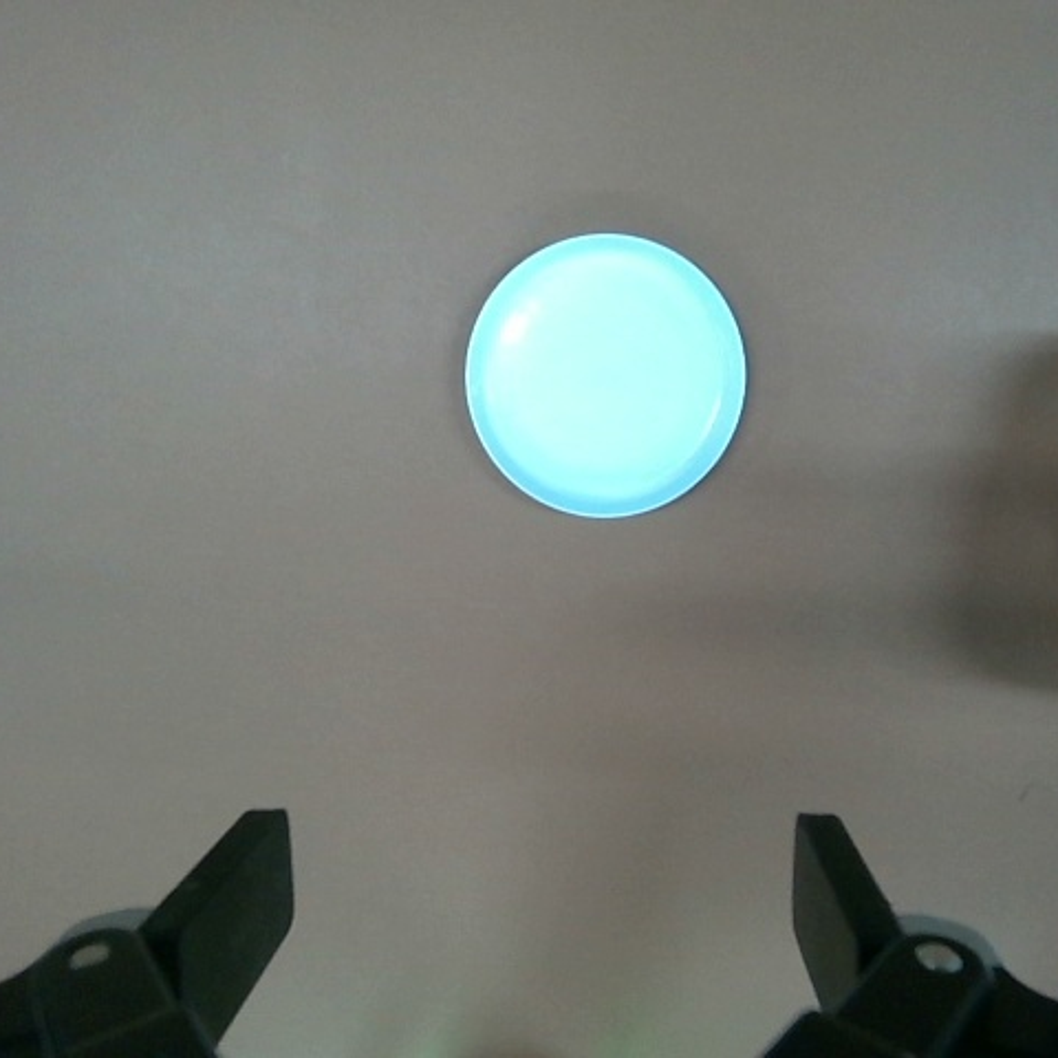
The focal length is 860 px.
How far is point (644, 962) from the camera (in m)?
0.674
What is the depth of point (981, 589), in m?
0.620
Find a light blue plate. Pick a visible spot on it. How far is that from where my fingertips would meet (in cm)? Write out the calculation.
Where the fingertips would meet: pixel (541, 861), depth ≈ 16.4 cm
Light blue plate: pixel (605, 362), depth ≈ 57.9 cm
Ahead = object depth - fingertip depth = 57.9 - 16.4 = 41.5 cm
Right of the fingertips ≈ 1.7 cm
Down from the fingertips ≈ -18.1 cm
Distance = √(ahead² + right² + down²) = √(41.5² + 1.7² + (-18.1)²) = 45.3 cm
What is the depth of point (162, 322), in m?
0.573
